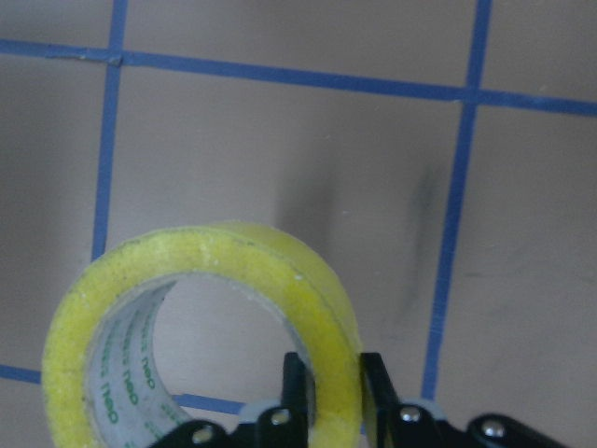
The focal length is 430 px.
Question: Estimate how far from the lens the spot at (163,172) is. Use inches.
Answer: Around 11.8in

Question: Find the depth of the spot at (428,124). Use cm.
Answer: Around 28.3cm

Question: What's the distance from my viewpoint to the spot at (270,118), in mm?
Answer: Around 290mm

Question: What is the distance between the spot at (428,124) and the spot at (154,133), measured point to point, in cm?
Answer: Around 18.5cm

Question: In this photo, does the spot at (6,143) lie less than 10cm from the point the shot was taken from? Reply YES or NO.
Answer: NO

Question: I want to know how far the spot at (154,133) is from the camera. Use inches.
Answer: Around 11.7in

